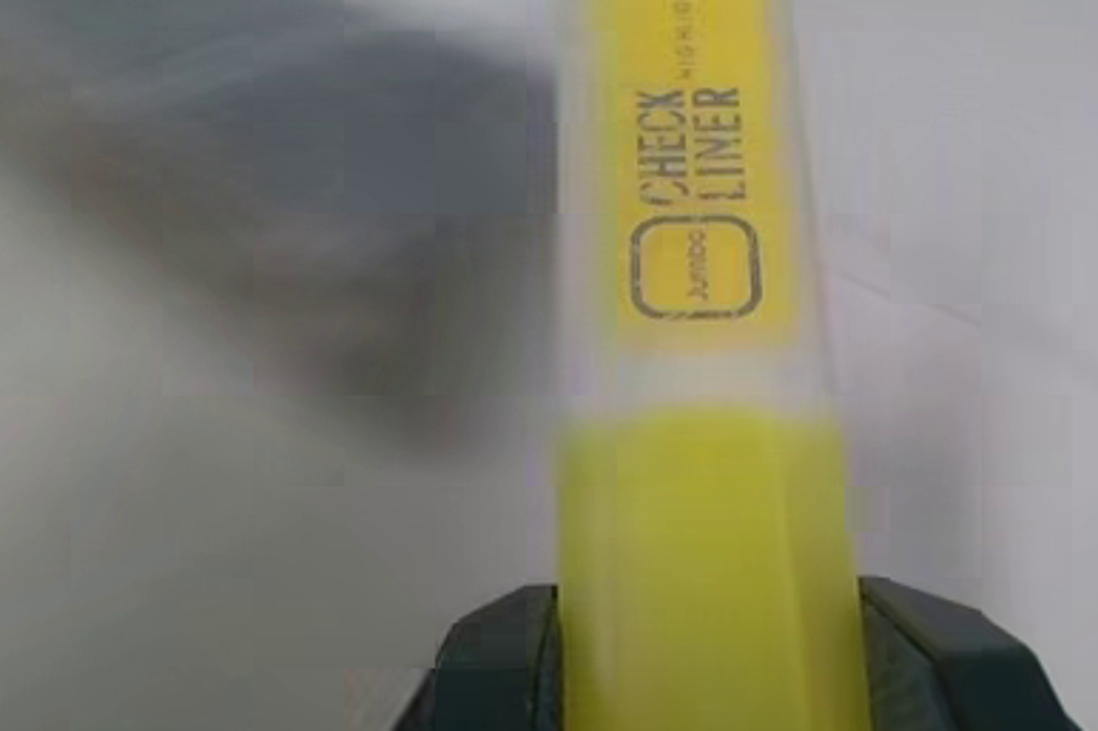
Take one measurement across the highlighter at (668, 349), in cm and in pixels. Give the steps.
True size ≈ 2.3 cm
Endpoints: (563, 352), (822, 345)
Apparent size = √((822 - 563)² + (352 - 345)²) = 259 px
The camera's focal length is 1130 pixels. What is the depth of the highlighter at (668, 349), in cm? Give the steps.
Depth = focal length · true size / apparent size = 1130 · 2.3 / 259 = 10.0 cm
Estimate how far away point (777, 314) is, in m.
0.100
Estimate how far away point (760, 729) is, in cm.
8.5
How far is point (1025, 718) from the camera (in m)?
0.070
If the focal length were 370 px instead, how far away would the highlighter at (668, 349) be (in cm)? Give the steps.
Depth = focal length · true size / apparent size = 370 · 2.3 / 259 = 3.3 cm
